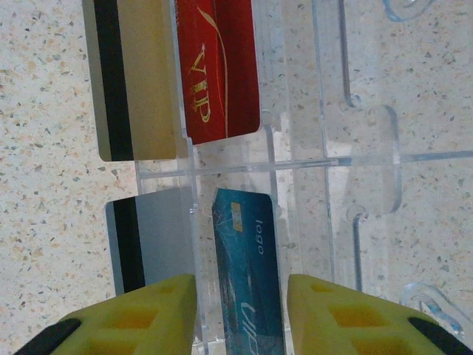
Q: To correct an aim that landed on the grey card at pixel (x=148, y=244) when the blue card at pixel (x=247, y=266) was the target, which way in the image should it move, left or right? Answer in JSON.
A: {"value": "right"}
Q: Suppose a hand passes sideways just in front of the lens, blocking the red card at pixel (x=222, y=70) later than the beige card at pixel (x=133, y=81). From which side, left or right, did it enter? Answer in JSON.
A: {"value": "left"}
Q: Is the horizontal gap from the beige card at pixel (x=133, y=81) to the left edge bigger than half the image width? Answer in JSON.
A: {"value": "no"}
Q: To line the grey card at pixel (x=148, y=244) up vertically with the blue card at pixel (x=247, y=266) in the picture, must the grey card at pixel (x=148, y=244) slide to the left? Answer in JSON.
A: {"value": "no"}
Q: With a dark bar growing down from the image's top, would the grey card at pixel (x=148, y=244) stay uncovered longer than the beige card at pixel (x=133, y=81)? Answer in JSON.
A: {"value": "yes"}
